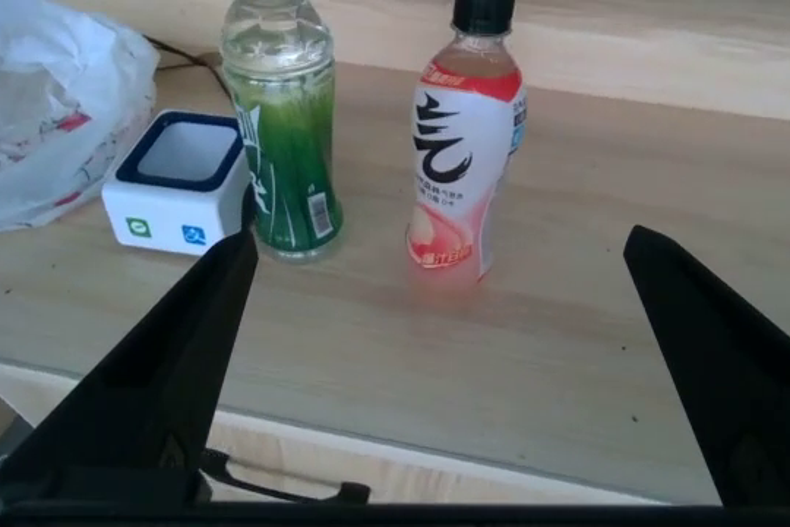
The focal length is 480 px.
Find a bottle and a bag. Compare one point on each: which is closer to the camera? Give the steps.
Bottle: pixel (467, 111), depth ~ 25.4 cm
Bag: pixel (49, 70), depth ~ 53.4 cm
Compare the depths: 25.4 < 53.4
Answer: bottle
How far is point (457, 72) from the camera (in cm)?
25.1
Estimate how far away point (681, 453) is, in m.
0.306
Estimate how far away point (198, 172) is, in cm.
37.4
